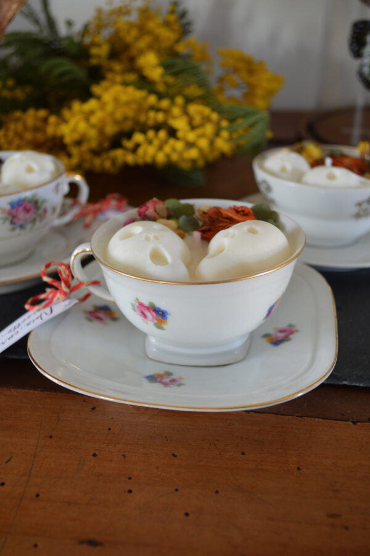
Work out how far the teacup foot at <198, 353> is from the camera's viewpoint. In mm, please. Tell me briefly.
Maybe 371 mm.
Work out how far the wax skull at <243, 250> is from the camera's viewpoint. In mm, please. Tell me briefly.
Maybe 349 mm.
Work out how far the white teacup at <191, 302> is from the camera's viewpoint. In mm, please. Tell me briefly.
Maybe 342 mm.
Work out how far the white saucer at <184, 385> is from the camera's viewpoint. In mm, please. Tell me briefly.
Maybe 352 mm.
